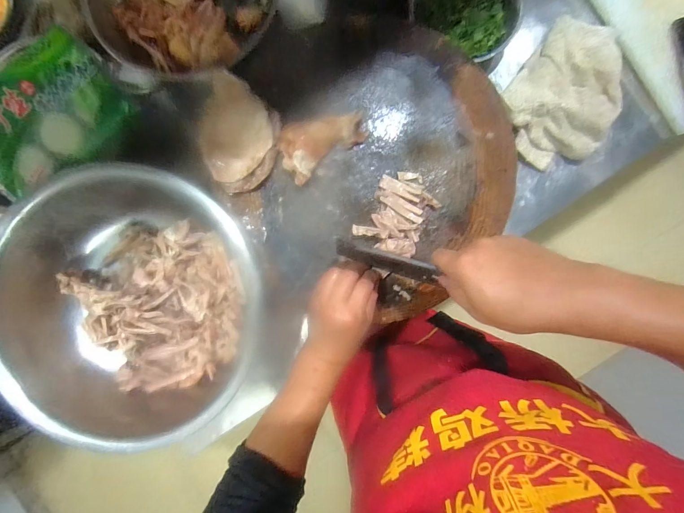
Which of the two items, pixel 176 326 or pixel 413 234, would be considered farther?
pixel 176 326

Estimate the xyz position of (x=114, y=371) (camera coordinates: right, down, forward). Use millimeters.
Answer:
(-377, 190, 534)

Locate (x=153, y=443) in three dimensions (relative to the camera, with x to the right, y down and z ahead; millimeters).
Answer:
(-240, 237, 410)

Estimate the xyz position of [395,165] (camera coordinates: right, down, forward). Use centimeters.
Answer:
(7.3, -12.4, 43.8)

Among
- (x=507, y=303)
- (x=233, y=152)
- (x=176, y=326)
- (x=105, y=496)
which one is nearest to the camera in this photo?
(x=507, y=303)

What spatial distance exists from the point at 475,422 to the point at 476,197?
287mm

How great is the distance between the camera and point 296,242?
456 millimetres

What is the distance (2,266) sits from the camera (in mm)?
446

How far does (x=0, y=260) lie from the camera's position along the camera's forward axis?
0.44m

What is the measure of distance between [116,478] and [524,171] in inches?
74.29

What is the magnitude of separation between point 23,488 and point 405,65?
1954mm

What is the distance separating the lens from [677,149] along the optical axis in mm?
1212

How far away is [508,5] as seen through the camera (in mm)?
484

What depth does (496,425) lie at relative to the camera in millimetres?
272

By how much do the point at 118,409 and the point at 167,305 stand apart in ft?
0.73

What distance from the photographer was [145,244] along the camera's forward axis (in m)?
0.53

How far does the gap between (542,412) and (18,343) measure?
677mm

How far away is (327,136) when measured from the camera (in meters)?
0.44

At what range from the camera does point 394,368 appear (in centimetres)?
48.4

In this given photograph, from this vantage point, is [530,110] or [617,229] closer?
[530,110]

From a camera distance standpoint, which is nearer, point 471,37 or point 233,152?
point 233,152

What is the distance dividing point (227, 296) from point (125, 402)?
25.4 centimetres

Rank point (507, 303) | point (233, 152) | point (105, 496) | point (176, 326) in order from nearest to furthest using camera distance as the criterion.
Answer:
1. point (507, 303)
2. point (233, 152)
3. point (176, 326)
4. point (105, 496)
